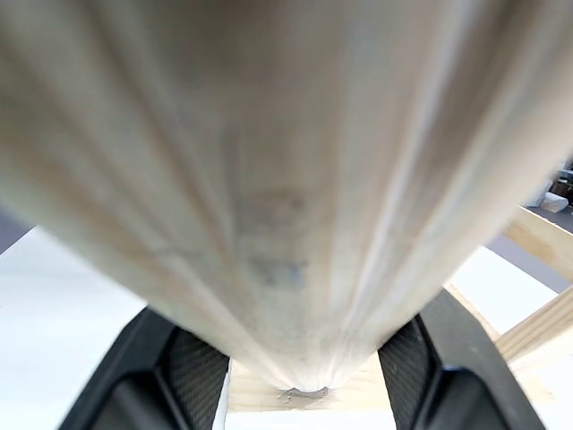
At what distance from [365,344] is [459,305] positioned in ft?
0.088

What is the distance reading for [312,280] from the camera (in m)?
0.063

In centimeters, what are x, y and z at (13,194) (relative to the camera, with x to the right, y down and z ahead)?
(-6.4, -0.7, 6.1)

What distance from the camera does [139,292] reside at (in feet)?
0.222

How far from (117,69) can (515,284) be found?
1.428 ft

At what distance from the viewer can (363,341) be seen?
74mm

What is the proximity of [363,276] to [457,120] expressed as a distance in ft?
0.116

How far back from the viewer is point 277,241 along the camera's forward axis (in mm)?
57

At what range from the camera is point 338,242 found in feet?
0.182

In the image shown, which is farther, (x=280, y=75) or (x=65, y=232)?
(x=65, y=232)

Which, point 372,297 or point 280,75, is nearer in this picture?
point 280,75

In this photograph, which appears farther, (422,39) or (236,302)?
(236,302)

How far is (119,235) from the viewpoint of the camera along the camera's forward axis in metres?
0.066

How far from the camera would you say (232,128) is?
0.049m

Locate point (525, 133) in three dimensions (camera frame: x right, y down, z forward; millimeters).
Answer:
(42, -17, 50)

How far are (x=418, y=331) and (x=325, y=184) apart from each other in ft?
0.135

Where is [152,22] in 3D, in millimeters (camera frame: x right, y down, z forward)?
(-28, -40, 53)

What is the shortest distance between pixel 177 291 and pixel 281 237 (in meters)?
0.031

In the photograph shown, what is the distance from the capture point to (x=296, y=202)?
5.1 centimetres

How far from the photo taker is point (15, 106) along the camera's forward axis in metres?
0.055

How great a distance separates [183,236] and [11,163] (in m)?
0.042
